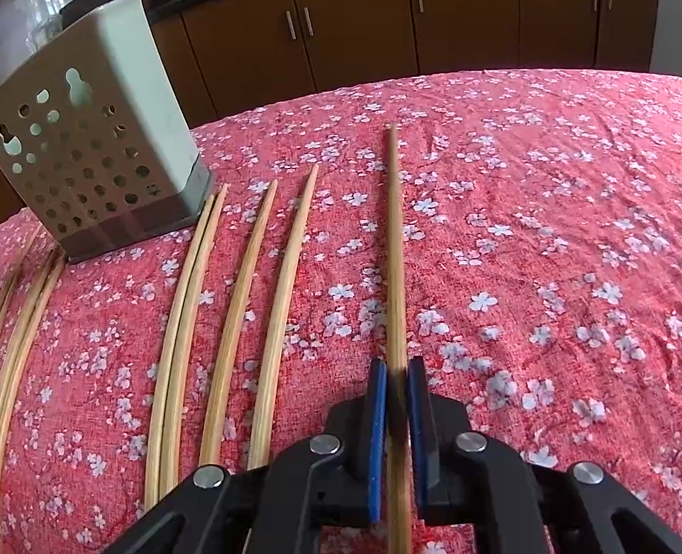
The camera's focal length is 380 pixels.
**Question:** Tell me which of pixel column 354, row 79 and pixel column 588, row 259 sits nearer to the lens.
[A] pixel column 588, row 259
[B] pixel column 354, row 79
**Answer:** A

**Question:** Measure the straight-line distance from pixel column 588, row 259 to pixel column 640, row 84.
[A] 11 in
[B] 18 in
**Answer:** A

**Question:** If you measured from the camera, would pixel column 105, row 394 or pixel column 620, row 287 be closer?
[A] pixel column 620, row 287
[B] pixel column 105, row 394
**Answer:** A

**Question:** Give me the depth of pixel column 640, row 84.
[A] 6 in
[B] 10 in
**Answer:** B

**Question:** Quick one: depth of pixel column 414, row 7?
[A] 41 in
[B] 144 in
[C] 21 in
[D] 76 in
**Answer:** A

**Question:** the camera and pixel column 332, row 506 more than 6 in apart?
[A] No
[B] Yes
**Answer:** A

